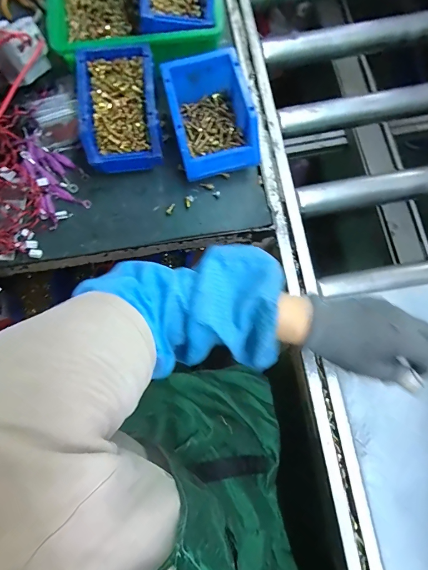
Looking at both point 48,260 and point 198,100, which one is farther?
point 198,100

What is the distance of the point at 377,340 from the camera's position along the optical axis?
298 millimetres

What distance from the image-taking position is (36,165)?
50.2 cm

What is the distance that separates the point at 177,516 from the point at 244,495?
0.932 ft

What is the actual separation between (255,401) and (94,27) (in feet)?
2.171

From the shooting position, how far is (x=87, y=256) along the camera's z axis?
46.4cm

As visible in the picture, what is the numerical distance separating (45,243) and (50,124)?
7.90 inches

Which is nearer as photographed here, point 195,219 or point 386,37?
point 195,219

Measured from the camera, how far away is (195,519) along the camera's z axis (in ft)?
0.782

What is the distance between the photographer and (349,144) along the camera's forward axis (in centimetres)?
83.9

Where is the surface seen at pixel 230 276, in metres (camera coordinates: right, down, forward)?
(0.017, -0.008, 0.323)

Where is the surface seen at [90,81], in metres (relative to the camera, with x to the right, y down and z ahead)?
(-0.175, -0.289, 0.469)

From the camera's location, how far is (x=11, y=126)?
48.1 centimetres

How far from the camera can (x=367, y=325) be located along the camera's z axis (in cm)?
30.1

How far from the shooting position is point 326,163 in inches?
41.34

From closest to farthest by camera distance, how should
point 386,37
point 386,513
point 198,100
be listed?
point 386,513 → point 198,100 → point 386,37

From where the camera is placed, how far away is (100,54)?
0.468 m

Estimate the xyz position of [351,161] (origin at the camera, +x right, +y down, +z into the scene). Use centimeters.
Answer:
(41.8, -37.4, 100.3)

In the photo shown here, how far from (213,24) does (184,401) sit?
0.536 m

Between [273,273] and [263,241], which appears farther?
[263,241]

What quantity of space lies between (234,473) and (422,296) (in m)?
0.362

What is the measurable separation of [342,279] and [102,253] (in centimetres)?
34.8

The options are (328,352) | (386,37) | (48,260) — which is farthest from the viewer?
(386,37)
